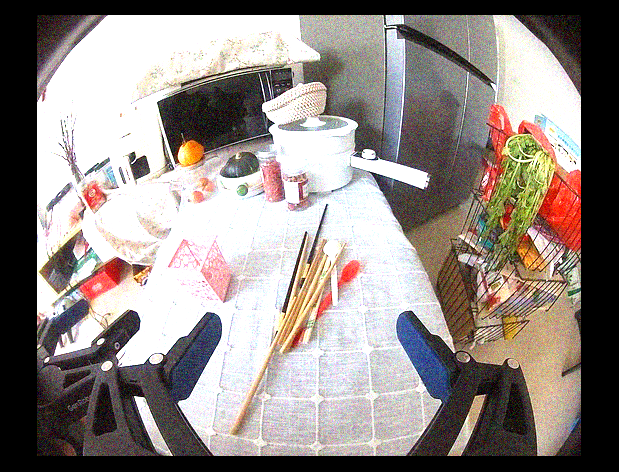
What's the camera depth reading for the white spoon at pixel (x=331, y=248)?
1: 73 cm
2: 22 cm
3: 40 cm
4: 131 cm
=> 3: 40 cm
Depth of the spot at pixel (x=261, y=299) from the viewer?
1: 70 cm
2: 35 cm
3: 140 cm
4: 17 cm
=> 2: 35 cm
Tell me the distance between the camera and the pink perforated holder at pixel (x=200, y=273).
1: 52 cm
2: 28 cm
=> 2: 28 cm
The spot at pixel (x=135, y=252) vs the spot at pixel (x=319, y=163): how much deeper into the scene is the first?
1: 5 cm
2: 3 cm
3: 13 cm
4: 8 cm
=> 3: 13 cm
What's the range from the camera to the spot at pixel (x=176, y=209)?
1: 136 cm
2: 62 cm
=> 2: 62 cm
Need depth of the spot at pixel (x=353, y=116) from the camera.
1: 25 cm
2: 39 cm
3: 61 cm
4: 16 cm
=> 3: 61 cm
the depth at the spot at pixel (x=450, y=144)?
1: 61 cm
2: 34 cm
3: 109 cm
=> 1: 61 cm
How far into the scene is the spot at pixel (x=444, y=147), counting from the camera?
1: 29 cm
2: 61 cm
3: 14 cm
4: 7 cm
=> 2: 61 cm
